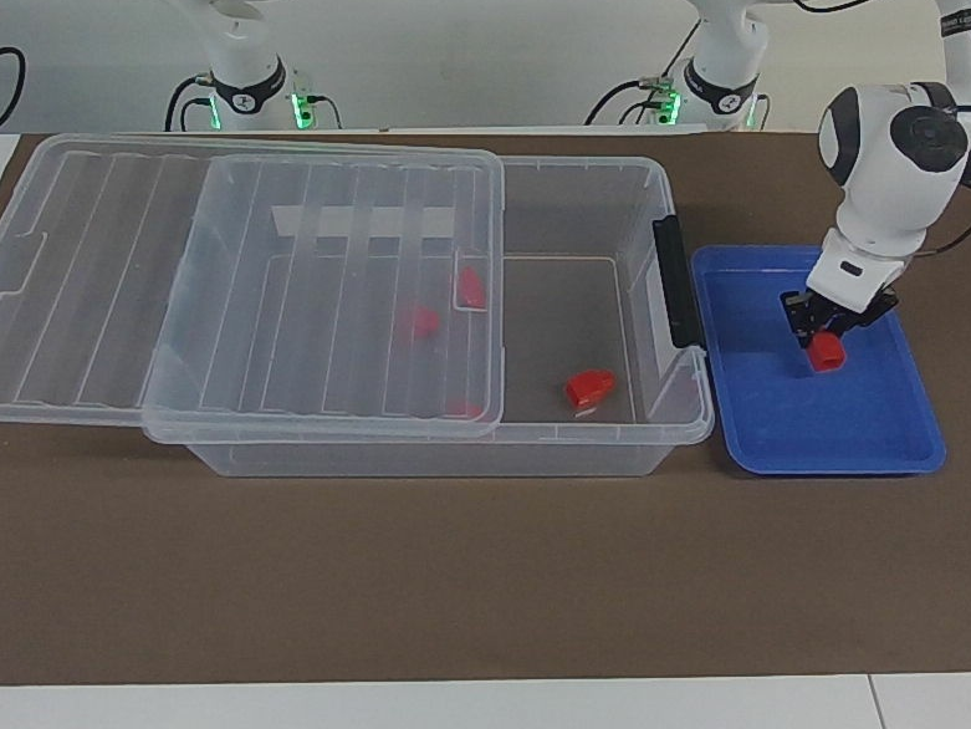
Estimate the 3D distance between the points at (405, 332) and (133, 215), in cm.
36.3
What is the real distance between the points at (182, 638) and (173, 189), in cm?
50.4
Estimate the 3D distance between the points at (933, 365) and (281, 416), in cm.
83.6
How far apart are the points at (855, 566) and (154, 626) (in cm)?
76.8
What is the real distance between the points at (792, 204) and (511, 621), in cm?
73.8
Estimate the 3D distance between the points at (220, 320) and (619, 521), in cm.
50.4
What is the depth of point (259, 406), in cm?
76.2
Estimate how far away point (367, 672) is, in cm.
78.6
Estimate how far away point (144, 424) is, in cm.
75.5
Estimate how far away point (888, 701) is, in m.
0.779
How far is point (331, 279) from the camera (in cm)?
85.6
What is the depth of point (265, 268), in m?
0.861
